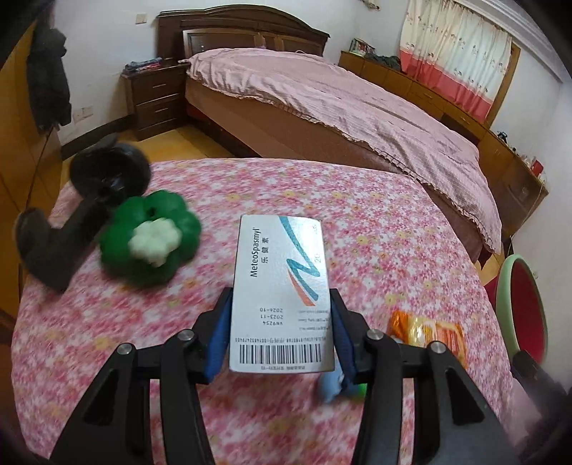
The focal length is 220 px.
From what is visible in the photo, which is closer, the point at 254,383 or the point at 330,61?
the point at 254,383

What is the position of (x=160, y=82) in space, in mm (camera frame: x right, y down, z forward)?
(-812, -1020, 1012)

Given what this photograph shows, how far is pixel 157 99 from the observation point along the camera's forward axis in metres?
1.090

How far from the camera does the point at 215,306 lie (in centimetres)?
9.3

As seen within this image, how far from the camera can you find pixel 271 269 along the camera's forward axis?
0.111 metres

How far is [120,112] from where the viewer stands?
1.146 metres

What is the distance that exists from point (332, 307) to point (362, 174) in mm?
251

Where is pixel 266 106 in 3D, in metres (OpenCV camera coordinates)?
(-0.074, -0.568, 0.836)

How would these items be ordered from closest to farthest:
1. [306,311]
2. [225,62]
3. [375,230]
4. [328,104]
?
[306,311], [375,230], [328,104], [225,62]

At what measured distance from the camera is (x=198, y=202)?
0.208 metres

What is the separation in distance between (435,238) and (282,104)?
0.800m

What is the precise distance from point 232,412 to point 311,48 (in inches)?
115.34

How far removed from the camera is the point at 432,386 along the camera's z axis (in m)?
0.046

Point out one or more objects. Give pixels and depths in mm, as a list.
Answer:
- white box [281,293]: 104 mm
- table [375,229]: 231 mm

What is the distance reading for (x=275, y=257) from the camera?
0.376 feet

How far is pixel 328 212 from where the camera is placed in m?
0.232

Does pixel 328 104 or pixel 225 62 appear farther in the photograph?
pixel 225 62

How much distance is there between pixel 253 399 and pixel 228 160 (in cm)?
25.4
